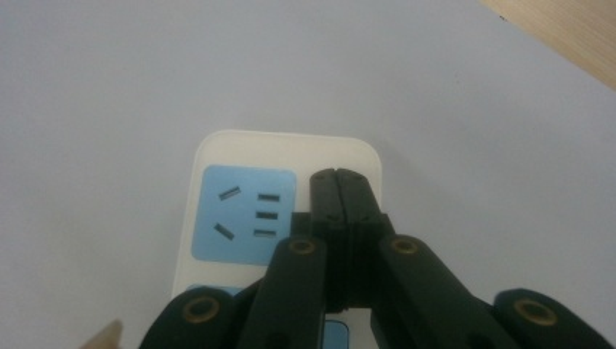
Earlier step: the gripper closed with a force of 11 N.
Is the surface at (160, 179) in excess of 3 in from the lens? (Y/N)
Y
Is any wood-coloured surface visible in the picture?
Yes, a bit of wood-coloured surface shows in the top right corner.
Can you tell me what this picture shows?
A black robot gripper hovers over a white power strip with blue socket panels, lying on a plain greyish surface.
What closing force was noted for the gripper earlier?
11 N
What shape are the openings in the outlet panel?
They are narrow rectangular slots.
